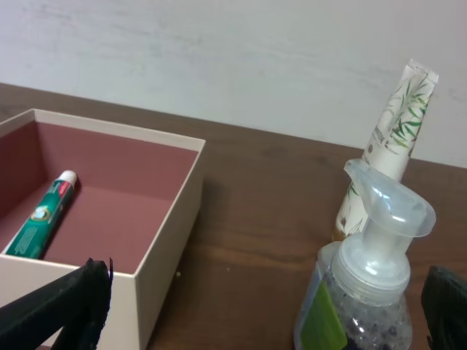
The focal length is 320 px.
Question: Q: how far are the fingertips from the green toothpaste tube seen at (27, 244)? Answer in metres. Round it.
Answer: 0.28 metres.

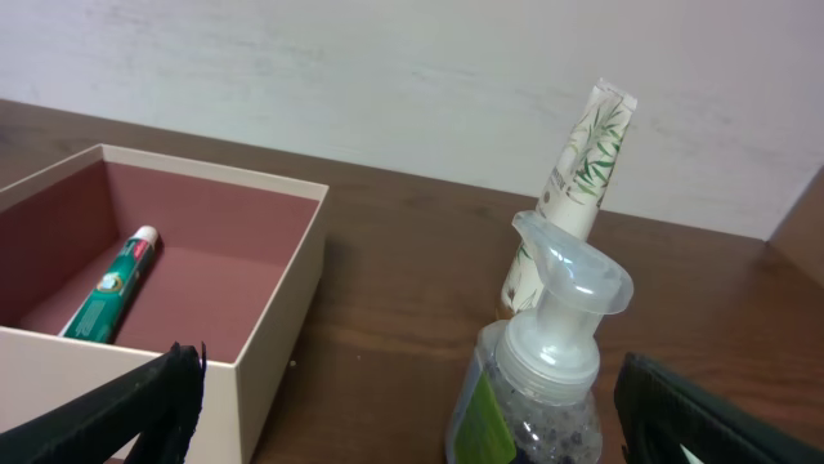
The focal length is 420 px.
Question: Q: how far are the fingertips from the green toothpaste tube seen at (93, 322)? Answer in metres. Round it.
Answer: 0.28 metres.

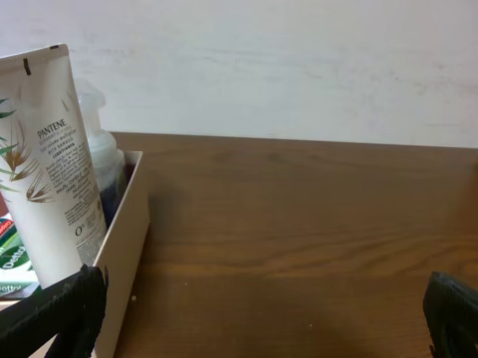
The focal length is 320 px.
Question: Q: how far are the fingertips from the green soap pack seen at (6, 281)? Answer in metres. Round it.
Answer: 0.27 metres.

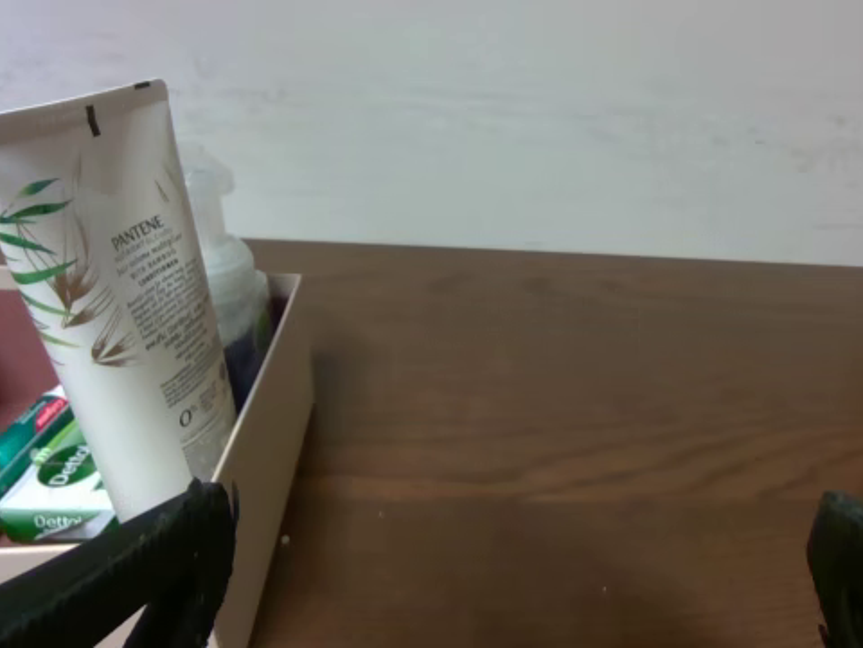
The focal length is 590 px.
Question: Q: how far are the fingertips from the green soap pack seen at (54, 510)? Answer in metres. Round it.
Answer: 0.27 metres.

